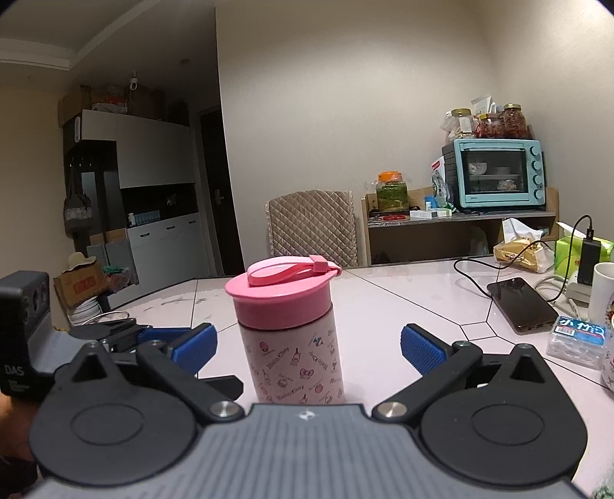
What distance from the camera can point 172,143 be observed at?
2299 mm

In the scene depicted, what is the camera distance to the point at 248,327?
0.670ft

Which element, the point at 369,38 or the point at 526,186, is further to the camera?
the point at 369,38

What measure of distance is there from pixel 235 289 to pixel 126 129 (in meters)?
2.422

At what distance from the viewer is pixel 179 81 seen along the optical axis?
2.028 metres

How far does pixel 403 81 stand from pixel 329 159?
1.797ft

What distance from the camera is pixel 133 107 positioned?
1.861m

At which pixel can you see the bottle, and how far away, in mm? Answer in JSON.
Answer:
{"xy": [293, 357], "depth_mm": 201}

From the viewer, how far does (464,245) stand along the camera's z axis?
3.797ft

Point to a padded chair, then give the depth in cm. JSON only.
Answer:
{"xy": [313, 227], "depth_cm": 127.9}

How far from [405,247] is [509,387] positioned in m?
1.239

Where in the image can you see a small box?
[579, 338]

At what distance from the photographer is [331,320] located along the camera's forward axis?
0.219 metres

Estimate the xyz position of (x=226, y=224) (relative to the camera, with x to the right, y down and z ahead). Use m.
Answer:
(-0.758, -0.324, 2.599)

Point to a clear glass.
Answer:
(114, 316)

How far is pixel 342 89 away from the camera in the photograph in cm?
121.8

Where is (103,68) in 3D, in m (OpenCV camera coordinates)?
(-1.616, -1.503, 1.427)

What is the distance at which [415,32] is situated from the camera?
3.371ft

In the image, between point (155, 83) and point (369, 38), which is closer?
point (369, 38)

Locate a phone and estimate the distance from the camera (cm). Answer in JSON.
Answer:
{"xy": [522, 304], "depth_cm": 32.5}

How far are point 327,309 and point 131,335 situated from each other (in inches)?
8.03

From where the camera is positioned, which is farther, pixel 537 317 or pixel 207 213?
pixel 207 213
